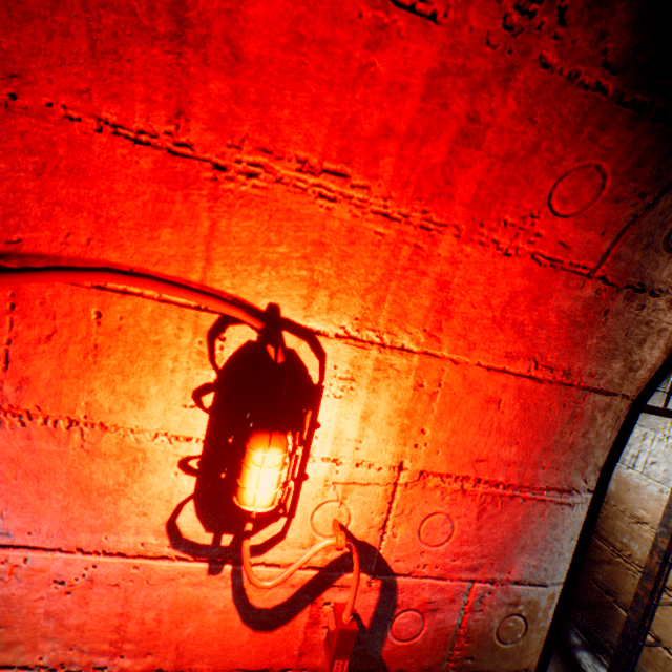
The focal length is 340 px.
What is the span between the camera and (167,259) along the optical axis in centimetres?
75

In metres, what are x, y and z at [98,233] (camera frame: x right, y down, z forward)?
(-0.51, -0.22, 0.72)

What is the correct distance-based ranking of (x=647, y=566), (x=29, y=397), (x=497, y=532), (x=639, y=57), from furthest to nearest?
(x=647, y=566) → (x=497, y=532) → (x=29, y=397) → (x=639, y=57)

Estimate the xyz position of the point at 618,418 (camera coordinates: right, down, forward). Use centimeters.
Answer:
(90, 26, 106)

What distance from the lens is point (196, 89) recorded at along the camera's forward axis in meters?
0.62

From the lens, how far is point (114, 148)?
0.66 m

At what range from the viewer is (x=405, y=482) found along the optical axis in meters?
0.97

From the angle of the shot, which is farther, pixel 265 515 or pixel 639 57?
pixel 265 515

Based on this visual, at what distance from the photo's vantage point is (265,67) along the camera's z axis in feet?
1.96

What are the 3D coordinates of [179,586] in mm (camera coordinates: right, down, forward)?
(-419, 668, 896)

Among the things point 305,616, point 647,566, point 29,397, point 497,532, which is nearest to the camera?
point 29,397

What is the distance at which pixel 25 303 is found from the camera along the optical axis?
0.74 meters

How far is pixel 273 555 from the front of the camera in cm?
93

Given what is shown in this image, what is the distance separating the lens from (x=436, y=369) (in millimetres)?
920

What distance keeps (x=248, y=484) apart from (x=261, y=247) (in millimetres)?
526

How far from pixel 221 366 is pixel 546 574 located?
4.06ft

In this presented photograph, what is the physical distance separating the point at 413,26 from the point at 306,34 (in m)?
0.18

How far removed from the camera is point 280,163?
0.69 m

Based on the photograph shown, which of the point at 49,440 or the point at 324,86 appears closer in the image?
the point at 324,86

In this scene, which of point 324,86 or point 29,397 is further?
point 29,397

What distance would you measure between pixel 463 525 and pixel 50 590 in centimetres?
112

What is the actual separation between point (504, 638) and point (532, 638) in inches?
4.5

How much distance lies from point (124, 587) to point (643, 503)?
132 inches
